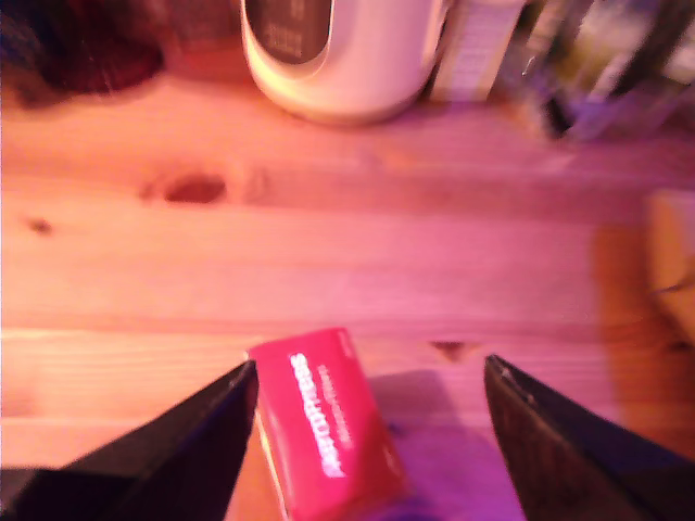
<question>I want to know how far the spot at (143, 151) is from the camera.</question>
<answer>~344 mm</answer>
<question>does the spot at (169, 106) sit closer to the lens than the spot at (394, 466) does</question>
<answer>no</answer>
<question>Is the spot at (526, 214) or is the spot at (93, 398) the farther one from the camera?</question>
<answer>the spot at (526, 214)</answer>
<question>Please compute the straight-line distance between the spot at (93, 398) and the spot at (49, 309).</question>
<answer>~61 mm</answer>
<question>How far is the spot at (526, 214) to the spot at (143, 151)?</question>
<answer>~270 mm</answer>
